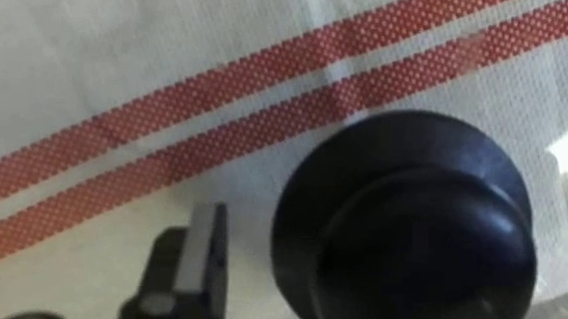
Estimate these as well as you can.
> The surface at (x=173, y=248): less than 8 cm from camera? (yes/no)
no
> Along the viewing direction, how far away is the surface at (x=310, y=186)? Measure in centimeters.
The depth is 16.8 cm.
> The surface at (x=485, y=74) vs the surface at (x=420, y=246): how much deeper into the scene is the first? Measure in centimeters.
I'd say 4.2 cm.
